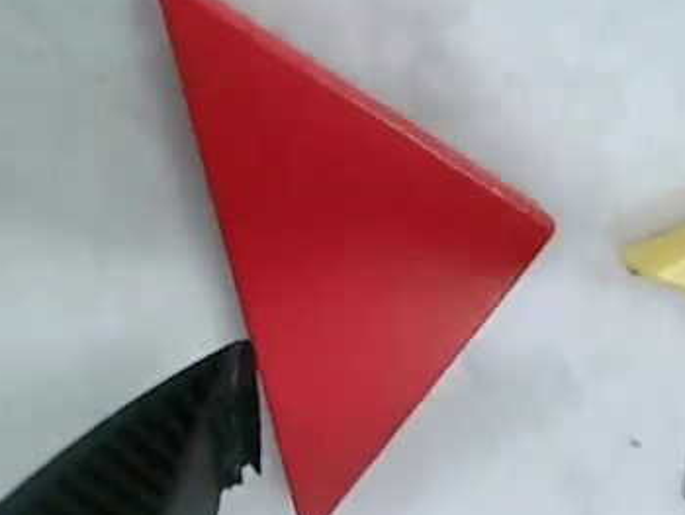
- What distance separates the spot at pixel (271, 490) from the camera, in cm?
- roughly 16 cm
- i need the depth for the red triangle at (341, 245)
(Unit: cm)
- roughly 13 cm
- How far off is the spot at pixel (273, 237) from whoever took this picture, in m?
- roughly 0.13 m
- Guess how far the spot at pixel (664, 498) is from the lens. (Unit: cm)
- roughly 17 cm
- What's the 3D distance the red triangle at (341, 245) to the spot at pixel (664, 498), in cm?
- roughly 8 cm
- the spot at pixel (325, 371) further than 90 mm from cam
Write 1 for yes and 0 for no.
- 1
